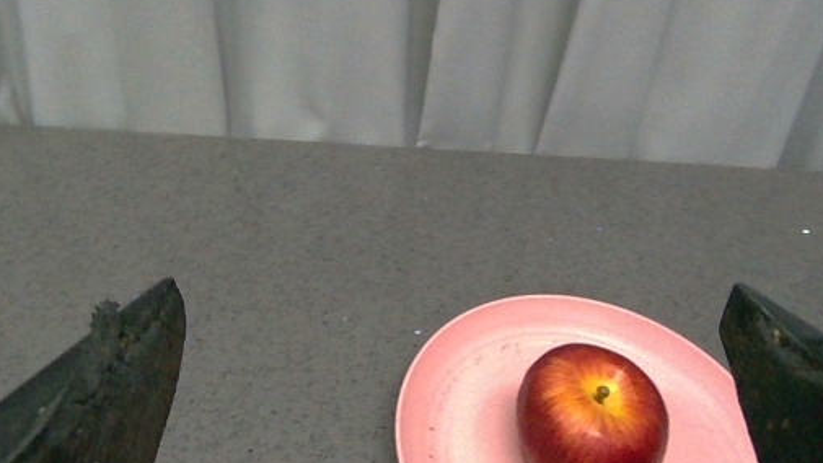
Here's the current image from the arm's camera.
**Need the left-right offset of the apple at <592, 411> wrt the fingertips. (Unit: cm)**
right: 9.7 cm

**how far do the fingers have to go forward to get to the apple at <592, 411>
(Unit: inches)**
roughly 6.0 in

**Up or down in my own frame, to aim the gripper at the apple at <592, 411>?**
down

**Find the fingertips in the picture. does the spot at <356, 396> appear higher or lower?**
lower

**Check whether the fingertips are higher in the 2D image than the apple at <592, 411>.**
yes

